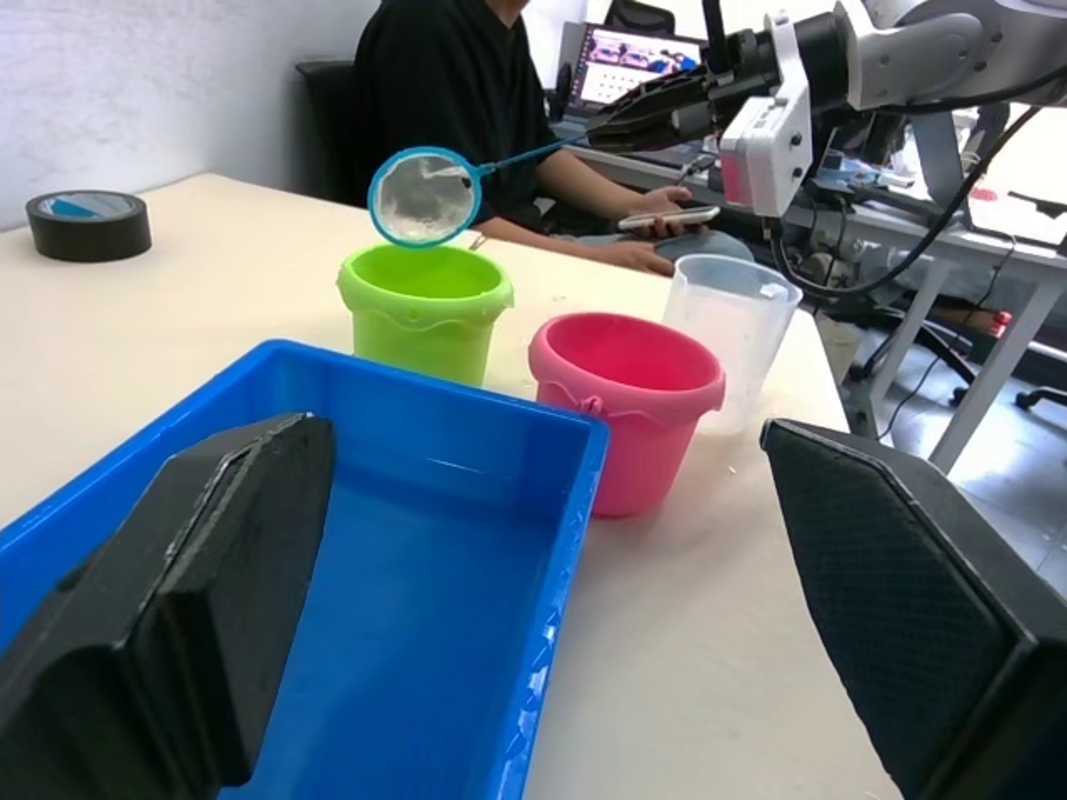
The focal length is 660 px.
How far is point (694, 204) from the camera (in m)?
1.215
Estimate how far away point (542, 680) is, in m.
0.198
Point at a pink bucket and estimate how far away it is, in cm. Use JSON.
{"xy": [627, 370], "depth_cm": 42.2}
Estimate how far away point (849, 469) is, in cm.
7.7
